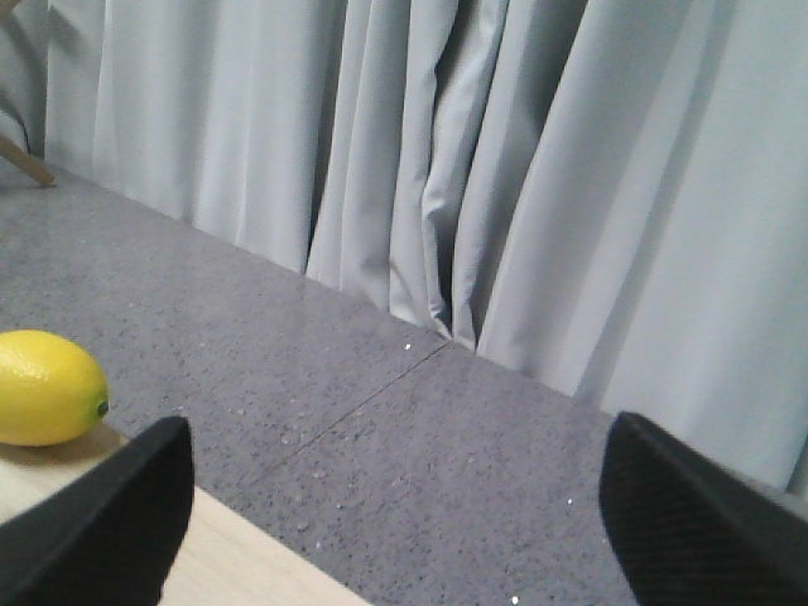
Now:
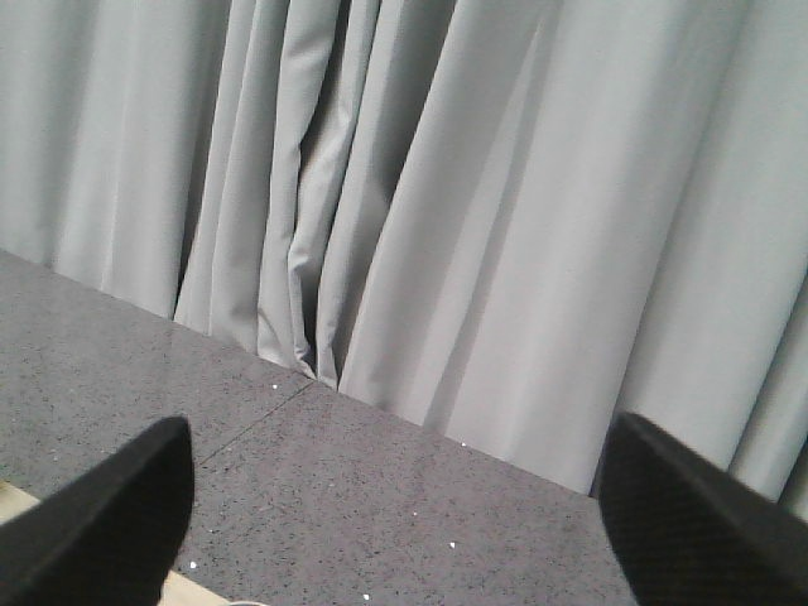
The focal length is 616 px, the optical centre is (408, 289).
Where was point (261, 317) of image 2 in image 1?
[393, 270]
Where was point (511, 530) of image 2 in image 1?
hidden
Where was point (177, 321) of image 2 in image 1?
[308, 275]
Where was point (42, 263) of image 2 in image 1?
[181, 217]
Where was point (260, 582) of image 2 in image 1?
[392, 572]
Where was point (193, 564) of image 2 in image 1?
[319, 544]
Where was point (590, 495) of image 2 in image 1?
[788, 489]
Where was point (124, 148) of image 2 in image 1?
[252, 92]
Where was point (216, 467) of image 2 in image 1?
[345, 433]
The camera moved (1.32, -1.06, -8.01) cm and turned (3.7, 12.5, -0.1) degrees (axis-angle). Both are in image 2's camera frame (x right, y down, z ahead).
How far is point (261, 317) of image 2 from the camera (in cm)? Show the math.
In image 1: (393, 270)
Lens distortion: small
Corrected for the turn = (393, 270) rotated by (-3.7, -12.5, 0.1) degrees = (256, 310)
Shift in y = 310 - 317 = -7 px, too small to triangulate
Depth by eye ≈ 72.7 cm
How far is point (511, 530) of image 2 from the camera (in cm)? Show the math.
In image 1: hidden, so can't triangulate
Depth by eye ≈ 54.5 cm
